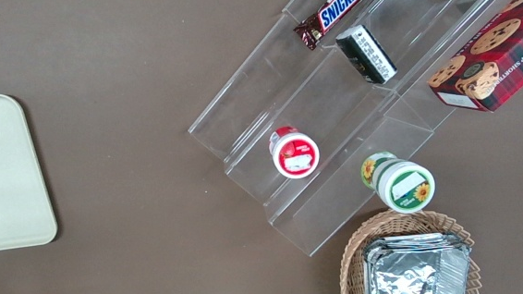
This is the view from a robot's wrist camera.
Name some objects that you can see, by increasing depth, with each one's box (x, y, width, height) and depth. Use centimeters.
1. white sunflower label container: [361, 152, 74, 62]; 38.0 cm
2. white jar with red lid: [269, 126, 51, 52]; 39.2 cm
3. chocolate candy bar: [336, 25, 60, 59]; 40.4 cm

